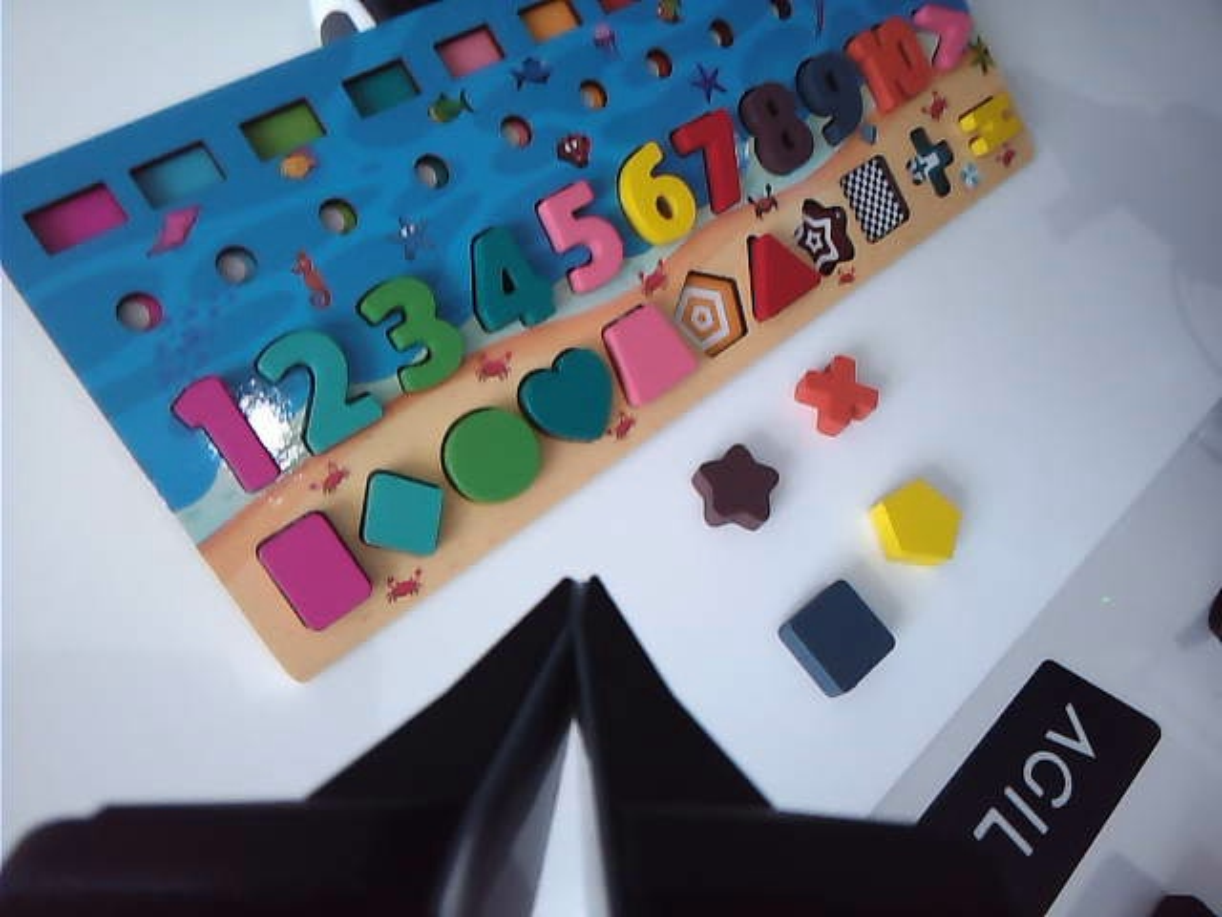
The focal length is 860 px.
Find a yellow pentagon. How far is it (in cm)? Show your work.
Location: (917, 522)
Edge pixels: (881, 547), (956, 504)
Size in pixels = √((956 − 881)² + (547 − 504)²) = 86 px
Actual size ≈ 3.8 cm
Distance = focal length × actual size / size in pixels = 860 × 3.8 / 86 = 38.0 cm
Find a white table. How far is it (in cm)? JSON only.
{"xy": [1070, 344], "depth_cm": 42.2}
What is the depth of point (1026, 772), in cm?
37.6
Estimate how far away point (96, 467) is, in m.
0.285
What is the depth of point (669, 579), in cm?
33.9
